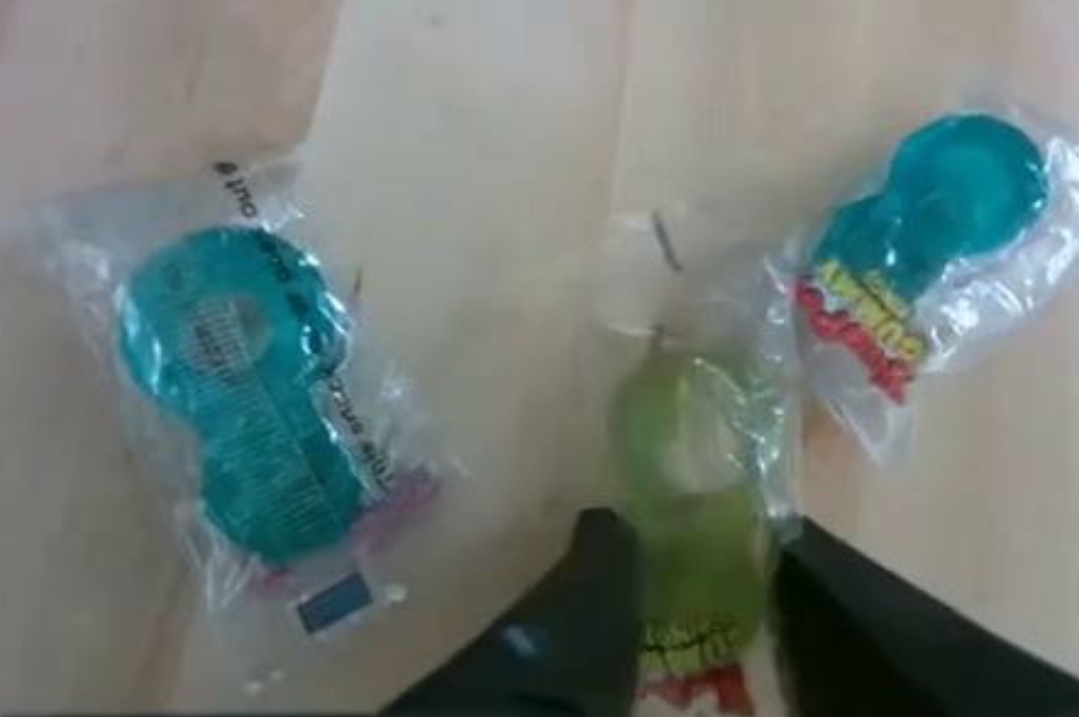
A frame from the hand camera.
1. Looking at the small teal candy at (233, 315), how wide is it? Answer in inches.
0.8in
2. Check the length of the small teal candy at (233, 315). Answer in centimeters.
4.3cm
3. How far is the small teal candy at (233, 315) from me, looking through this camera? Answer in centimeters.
10.0cm
